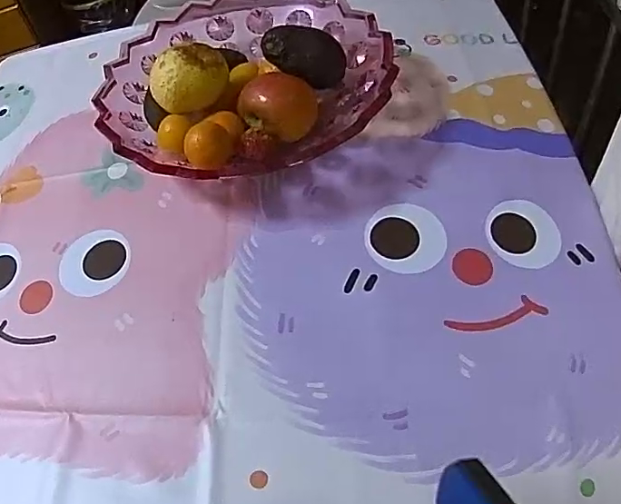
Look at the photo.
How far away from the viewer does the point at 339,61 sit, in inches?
19.1 in
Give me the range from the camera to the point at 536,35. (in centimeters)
77.7 cm
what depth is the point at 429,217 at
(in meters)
0.453 m
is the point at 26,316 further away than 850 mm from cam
no
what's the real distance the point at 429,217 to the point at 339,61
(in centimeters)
16.3 cm
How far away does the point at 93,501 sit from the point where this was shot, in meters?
0.342 m
